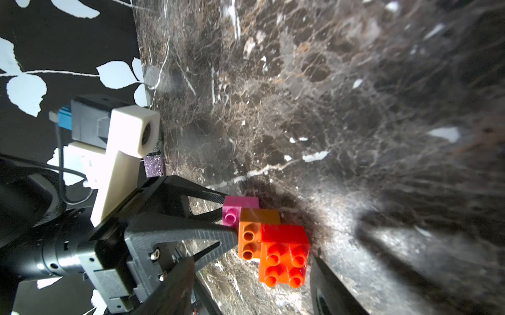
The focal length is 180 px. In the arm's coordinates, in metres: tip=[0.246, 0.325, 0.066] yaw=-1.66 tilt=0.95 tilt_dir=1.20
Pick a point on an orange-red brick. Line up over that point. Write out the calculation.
Orange-red brick: pixel (283, 253)
Spot straight below the gripper: (291, 238)
Gap right in the image ≈ -0.001 m
Gap up in the image ≈ -0.009 m
Image right, in the arm's axes = (cos(yaw), sin(yaw)) = (cos(-1.66), sin(-1.66)) = (-0.089, -0.996)
Image up, in the arm's axes = (-sin(yaw), cos(yaw)) = (0.996, -0.089)
Move = gap right × image right + gap up × image up = -0.001 × (-0.089, -0.996) + (-0.009) × (0.996, -0.089) = (-0.009, 0.002) m
New position = tip + move = (0.246, 0.325) + (-0.009, 0.002) = (0.237, 0.327) m
Length of the move = √((-0.009)² + 0.002²) = 0.009 m
Lined up before the move (within 0.02 m)? 0.009 < 0.02, so yes
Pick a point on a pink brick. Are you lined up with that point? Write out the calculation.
Pink brick: pixel (240, 203)
Spot straight below the gripper: (291, 238)
Gap right in the image ≈ -0.053 m
Gap up in the image ≈ 0.002 m
Image right, in the arm's axes = (cos(yaw), sin(yaw)) = (cos(-1.66), sin(-1.66)) = (-0.089, -0.996)
Image up, in the arm's axes = (-sin(yaw), cos(yaw)) = (0.996, -0.089)
Move = gap right × image right + gap up × image up = -0.053 × (-0.089, -0.996) + 0.002 × (0.996, -0.089) = (0.007, 0.053) m
New position = tip + move = (0.246, 0.325) + (0.007, 0.053) = (0.253, 0.378) m
Length of the move = √(0.007² + 0.053²) = 0.053 m
Lined up (within 0.02 m)? 0.053 ≥ 0.02, so no
